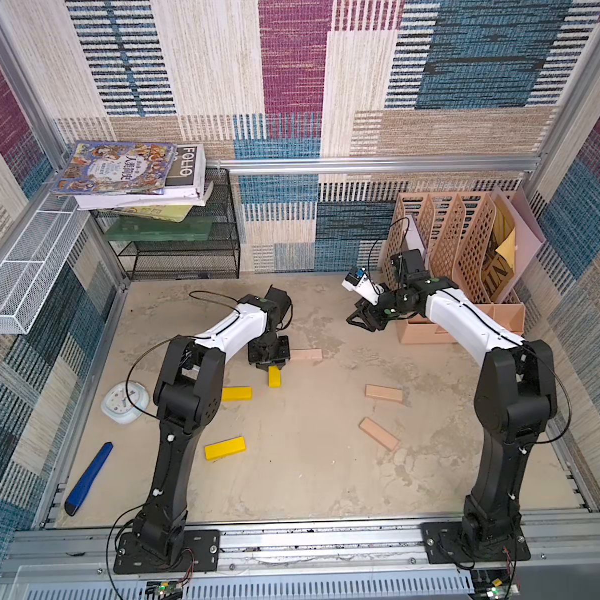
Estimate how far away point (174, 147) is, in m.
0.88
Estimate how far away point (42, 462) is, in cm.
86.8
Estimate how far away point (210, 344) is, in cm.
61.7
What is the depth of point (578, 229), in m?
0.87
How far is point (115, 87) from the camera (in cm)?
81.6
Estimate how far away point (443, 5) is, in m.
0.72
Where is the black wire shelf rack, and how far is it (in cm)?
(147, 243), 116.2 cm
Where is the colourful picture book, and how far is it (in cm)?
(98, 168), 83.0 cm
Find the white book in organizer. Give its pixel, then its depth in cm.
(414, 236), 101.7 cm
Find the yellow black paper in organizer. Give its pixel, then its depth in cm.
(498, 266), 100.8 cm
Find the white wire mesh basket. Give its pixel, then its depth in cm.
(11, 296), 72.5 cm
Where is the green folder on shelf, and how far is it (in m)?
(119, 228), 1.014 m
